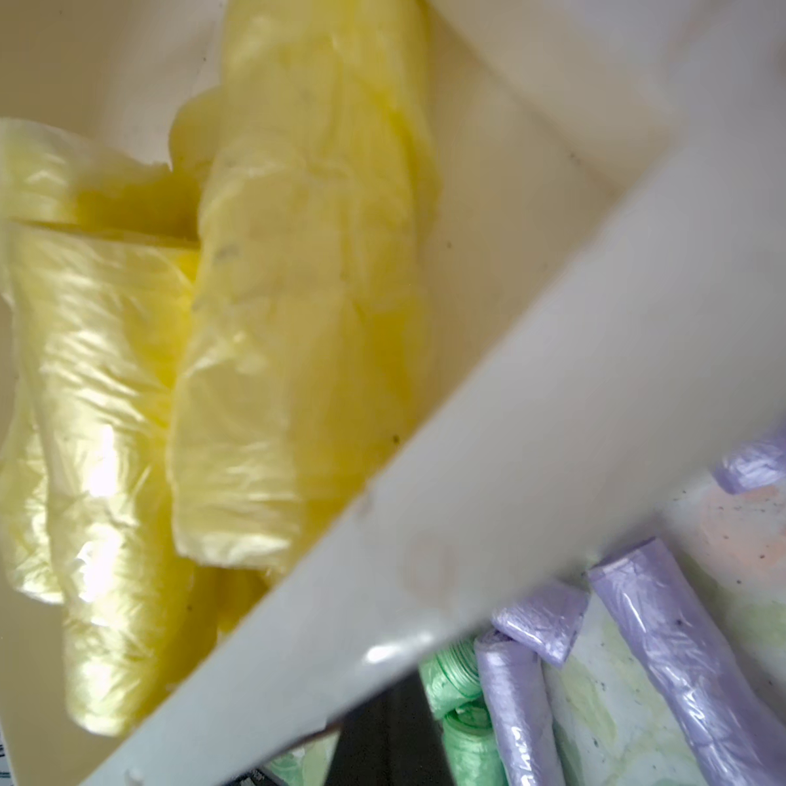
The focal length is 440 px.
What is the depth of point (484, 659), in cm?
24.2
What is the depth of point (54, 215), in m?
0.08
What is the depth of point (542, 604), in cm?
23.0
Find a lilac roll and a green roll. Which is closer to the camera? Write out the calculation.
Lilac roll: pixel (747, 751), depth: about 17.3 cm
Green roll: pixel (450, 673), depth: about 26.0 cm
Depths: 17.3 < 26.0
Closer: lilac roll
